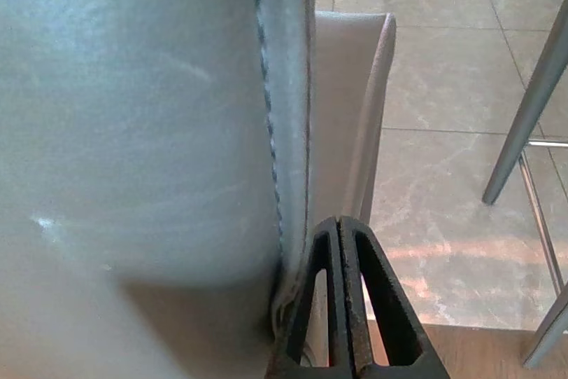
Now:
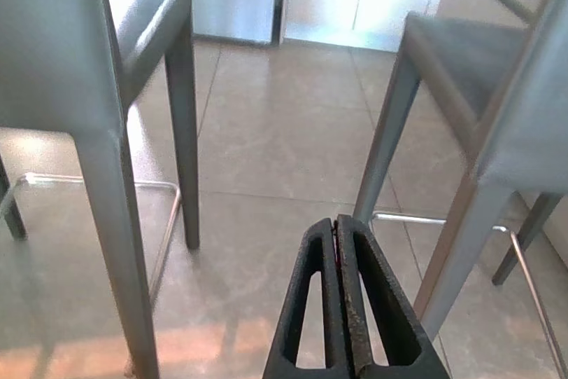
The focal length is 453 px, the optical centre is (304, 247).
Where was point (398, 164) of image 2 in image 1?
[539, 87]
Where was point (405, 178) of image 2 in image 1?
[547, 102]
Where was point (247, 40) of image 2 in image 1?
out of view
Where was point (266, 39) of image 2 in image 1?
out of view
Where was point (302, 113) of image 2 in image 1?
[429, 37]
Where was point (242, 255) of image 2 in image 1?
[384, 187]
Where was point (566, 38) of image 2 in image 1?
out of view
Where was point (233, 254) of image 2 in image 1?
[376, 186]
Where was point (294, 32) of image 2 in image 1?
out of view
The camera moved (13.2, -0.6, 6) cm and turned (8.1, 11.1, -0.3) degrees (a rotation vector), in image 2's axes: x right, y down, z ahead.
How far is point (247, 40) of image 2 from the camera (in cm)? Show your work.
In image 1: out of view, so can't triangulate
Depth by eye ≈ 209.0 cm
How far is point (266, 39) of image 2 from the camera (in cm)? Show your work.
In image 1: out of view, so can't triangulate
Depth by eye ≈ 208.8 cm
